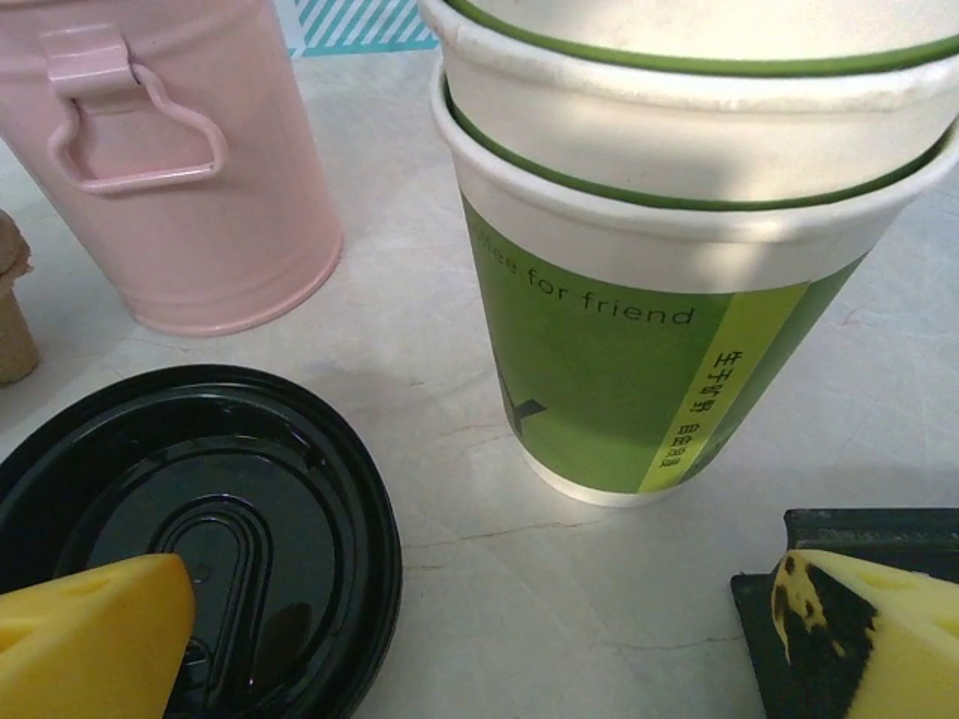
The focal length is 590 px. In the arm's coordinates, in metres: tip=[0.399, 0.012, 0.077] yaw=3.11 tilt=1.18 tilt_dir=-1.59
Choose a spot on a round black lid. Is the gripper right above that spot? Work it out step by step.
Round black lid: at (197, 539)
Spot straight below the gripper: (492, 683)
Gap right in the image ≈ -0.068 m
Gap up in the image ≈ 0.025 m
Image right, in the arm's axes = (cos(yaw), sin(yaw)) = (cos(3.11), sin(3.11)) = (-1.000, 0.032)
Image up, in the arm's axes = (-sin(yaw), cos(yaw)) = (-0.032, -1.000)
Move = gap right × image right + gap up × image up = -0.068 × (-1.000, 0.032) + 0.025 × (-0.032, -1.000) = (0.067, -0.027) m
New position = tip + move = (0.399, 0.012) + (0.067, -0.027) = (0.466, -0.015) m
Distance to move = √(0.067² + (-0.027)²) = 0.072 m
Lined up (within 0.02 m)? 0.072 ≥ 0.02, so no
